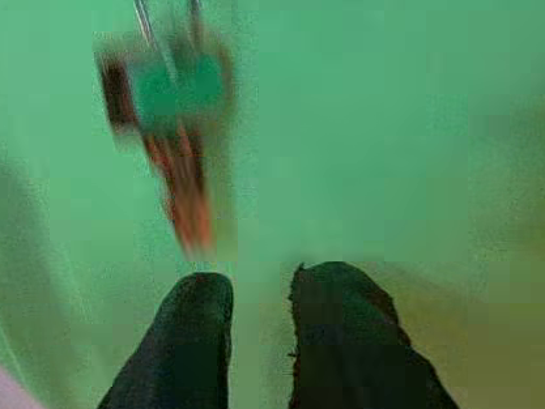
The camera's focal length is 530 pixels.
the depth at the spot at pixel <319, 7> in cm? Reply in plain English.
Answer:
It's roughly 8.4 cm from the lens.
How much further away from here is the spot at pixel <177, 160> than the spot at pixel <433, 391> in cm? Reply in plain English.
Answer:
4.2 cm more distance.
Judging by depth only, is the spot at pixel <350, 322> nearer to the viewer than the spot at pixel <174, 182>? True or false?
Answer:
true
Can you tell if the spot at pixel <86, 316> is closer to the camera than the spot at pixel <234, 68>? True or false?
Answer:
false
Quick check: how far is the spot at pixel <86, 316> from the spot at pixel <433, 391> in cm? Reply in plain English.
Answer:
Looks like 17.0 cm.
